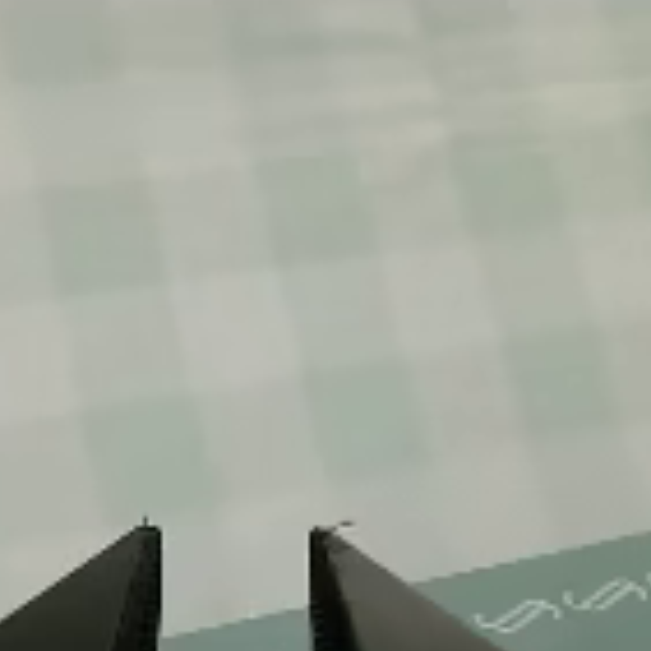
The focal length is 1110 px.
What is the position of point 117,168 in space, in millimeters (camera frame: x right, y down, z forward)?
(-72, -54, 385)

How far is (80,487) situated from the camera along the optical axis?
355 millimetres

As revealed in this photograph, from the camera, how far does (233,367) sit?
1.243 feet

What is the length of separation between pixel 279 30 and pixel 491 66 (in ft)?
0.274

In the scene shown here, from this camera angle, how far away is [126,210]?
0.382 m

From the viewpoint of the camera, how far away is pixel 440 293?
1.335 ft

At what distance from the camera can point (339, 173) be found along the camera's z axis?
16.03 inches

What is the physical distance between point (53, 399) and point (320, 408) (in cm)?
9.1

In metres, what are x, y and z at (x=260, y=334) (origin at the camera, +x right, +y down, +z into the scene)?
(-0.022, 0.003, 0.384)

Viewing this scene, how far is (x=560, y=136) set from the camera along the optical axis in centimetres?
43.6

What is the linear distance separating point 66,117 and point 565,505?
22.3 cm

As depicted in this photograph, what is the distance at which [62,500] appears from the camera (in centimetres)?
35.2

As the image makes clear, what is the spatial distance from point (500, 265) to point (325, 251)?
0.220 feet

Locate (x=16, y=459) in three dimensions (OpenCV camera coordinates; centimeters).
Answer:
(-10.0, 4.3, 35.1)

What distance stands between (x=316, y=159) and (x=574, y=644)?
0.195m

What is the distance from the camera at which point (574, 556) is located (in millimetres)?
396

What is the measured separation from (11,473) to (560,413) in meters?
0.196

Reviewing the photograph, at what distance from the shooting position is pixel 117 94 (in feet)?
1.282
